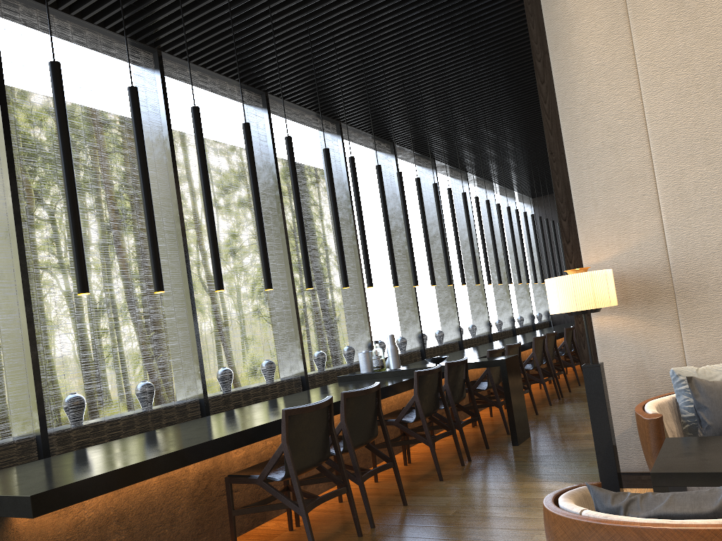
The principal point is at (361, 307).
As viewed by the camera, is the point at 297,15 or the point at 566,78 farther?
the point at 297,15

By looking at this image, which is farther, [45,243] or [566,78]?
[45,243]

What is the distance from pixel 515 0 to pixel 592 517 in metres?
5.24

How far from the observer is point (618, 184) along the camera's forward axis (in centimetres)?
376

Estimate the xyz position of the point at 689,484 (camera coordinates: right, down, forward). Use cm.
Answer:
(114, 62, 217)

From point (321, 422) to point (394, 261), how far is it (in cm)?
305

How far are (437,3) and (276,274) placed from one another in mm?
3050

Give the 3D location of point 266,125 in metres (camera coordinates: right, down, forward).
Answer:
(-1.05, -2.01, 6.89)

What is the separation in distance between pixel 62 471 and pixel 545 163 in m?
11.1

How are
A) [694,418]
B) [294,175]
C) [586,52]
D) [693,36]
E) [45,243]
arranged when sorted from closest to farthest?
[694,418], [693,36], [586,52], [45,243], [294,175]

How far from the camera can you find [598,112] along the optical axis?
3.81 m

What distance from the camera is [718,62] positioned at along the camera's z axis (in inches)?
137

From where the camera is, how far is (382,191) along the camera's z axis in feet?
20.9

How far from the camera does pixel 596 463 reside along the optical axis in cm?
447

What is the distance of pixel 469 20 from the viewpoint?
5.87 meters

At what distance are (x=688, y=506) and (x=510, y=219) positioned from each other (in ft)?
29.0

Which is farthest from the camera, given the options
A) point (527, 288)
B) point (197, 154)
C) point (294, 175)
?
point (527, 288)

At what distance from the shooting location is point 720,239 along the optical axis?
11.5 feet

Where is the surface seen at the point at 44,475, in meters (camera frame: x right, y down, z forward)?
(-1.54, 0.82, 3.04)

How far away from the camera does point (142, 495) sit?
339 cm

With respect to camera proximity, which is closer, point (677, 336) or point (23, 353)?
point (677, 336)

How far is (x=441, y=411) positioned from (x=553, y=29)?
404cm

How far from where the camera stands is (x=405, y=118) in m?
8.41
